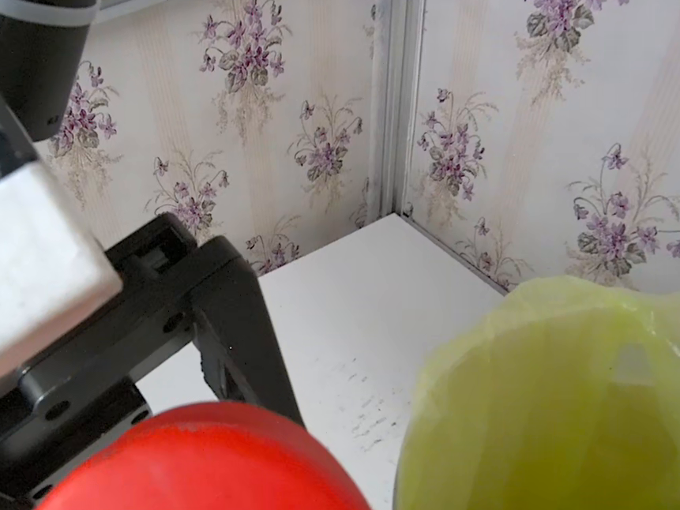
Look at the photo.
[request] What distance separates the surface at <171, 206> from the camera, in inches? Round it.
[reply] about 28 in
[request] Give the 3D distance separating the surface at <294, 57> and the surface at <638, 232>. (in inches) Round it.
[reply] about 17 in
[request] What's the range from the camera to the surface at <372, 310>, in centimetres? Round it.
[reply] about 74 cm
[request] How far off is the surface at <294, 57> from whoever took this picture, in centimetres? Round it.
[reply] about 71 cm
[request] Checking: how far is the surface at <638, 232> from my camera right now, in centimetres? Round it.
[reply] about 63 cm
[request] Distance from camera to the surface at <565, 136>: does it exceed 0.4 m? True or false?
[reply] true
